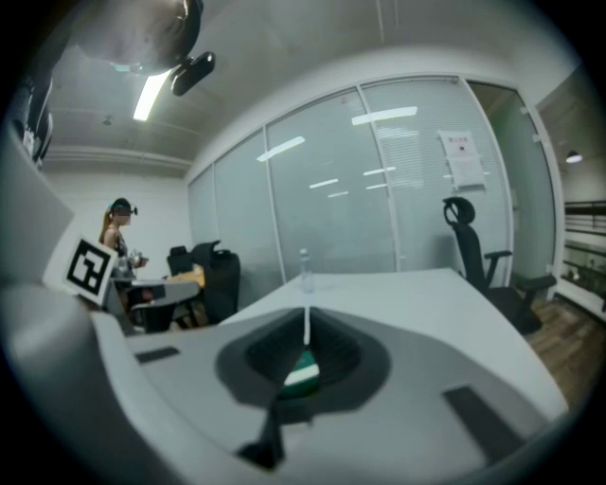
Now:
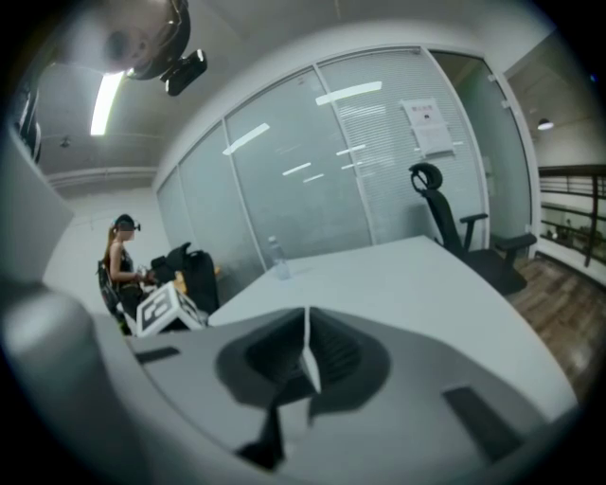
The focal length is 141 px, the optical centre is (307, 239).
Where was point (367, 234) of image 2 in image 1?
[393, 259]
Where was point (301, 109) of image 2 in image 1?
[341, 127]
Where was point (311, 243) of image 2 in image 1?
[335, 259]
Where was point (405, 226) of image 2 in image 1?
[431, 256]
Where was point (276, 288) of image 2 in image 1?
[299, 300]
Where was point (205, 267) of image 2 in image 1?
[230, 267]
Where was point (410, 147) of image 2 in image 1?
[441, 175]
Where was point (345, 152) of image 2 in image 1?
[375, 173]
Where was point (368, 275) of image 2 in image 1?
[395, 300]
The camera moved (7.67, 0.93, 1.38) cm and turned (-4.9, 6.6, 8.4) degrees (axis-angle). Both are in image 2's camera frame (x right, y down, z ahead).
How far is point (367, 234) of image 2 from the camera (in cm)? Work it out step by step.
In image 1: (393, 259)
Lens distortion: too large to triangulate
Depth by eye: about 107.6 cm
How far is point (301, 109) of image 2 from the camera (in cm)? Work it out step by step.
In image 1: (341, 127)
Lens distortion: too large to triangulate
Depth by eye: about 95.7 cm
